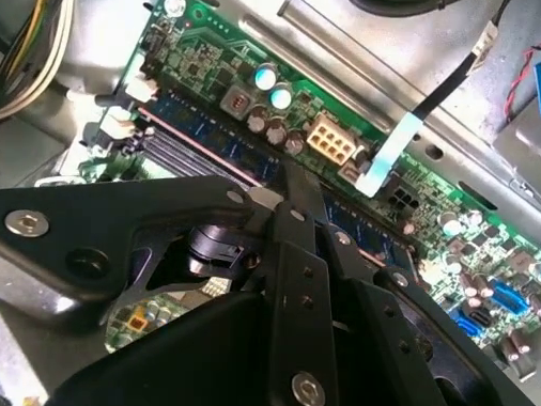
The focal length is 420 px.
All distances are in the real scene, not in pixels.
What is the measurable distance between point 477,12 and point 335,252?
0.392 feet

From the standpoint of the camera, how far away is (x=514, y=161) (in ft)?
0.552

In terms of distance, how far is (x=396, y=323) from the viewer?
0.087 m

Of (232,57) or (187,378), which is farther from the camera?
(232,57)

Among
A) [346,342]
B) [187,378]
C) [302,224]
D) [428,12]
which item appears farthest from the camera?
[428,12]

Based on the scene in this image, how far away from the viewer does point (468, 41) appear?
0.170 m

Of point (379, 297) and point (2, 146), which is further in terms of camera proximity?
point (2, 146)

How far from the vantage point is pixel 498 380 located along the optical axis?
3.55 inches

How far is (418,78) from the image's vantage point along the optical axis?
18.0cm

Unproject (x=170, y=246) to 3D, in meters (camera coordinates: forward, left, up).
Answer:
(0.106, 0.025, -0.011)

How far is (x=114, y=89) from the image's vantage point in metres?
0.175

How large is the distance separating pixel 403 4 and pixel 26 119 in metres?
0.172

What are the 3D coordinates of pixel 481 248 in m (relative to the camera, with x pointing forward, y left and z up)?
(0.202, -0.102, -0.022)

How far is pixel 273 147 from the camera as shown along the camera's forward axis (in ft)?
0.577

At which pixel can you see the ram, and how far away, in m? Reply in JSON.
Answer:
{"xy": [209, 125], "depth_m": 0.164}

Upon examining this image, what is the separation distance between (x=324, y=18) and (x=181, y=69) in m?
0.062

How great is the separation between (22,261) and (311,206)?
90 mm

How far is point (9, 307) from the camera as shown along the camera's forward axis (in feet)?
0.220
